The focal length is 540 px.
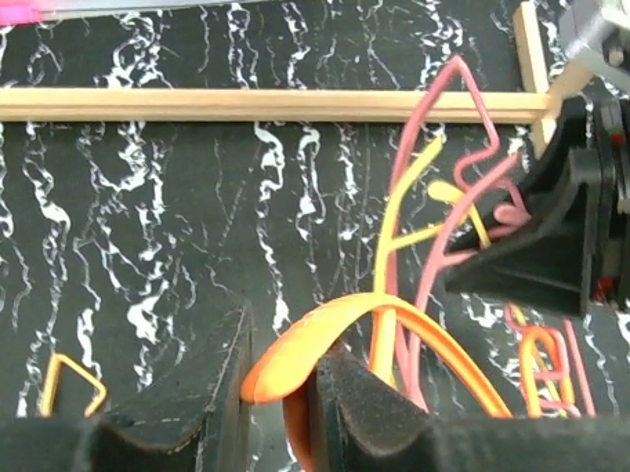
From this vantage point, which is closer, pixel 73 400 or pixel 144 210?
pixel 73 400

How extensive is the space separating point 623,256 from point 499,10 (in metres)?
0.45

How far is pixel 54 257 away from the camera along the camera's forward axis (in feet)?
1.63

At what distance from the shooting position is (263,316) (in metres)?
0.49

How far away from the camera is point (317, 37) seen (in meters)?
0.60

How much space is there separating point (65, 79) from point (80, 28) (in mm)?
67

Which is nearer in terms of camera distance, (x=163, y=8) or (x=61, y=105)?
(x=61, y=105)

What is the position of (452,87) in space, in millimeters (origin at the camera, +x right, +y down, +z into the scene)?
(146, -158, 590)

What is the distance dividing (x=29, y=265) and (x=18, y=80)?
20.8 centimetres

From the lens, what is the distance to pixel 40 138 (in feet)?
1.76

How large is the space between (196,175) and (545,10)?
1.435ft

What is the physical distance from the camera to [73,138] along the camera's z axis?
0.54 metres

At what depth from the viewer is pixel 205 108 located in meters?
0.53

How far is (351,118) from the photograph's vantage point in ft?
1.83

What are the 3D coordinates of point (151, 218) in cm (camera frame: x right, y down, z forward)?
(-15.9, -1.7, 51.7)

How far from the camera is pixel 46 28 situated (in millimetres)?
583

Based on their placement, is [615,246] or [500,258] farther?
[500,258]

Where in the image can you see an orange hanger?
(310, 334)
